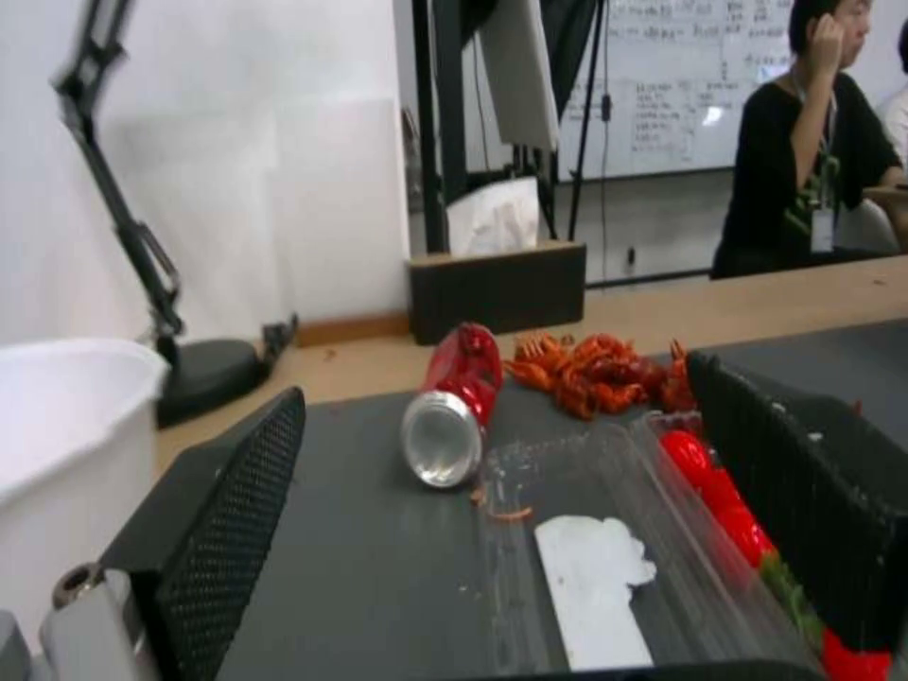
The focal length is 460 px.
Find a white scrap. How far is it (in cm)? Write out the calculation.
Pixel: (595, 587)
Opposite edges: (552, 604), (654, 577)
Apparent span = sqrt((654 - 552)^2 + (604 - 577)^2) = 106 px
Real span: about 5.3 cm
Distance = focal length * real span / apparent span = 460 * 5.3 / 106 = 23.0 cm
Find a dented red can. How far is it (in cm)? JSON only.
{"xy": [456, 402], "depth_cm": 31.0}
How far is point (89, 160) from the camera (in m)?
0.501
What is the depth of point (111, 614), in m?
0.064
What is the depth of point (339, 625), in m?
0.232
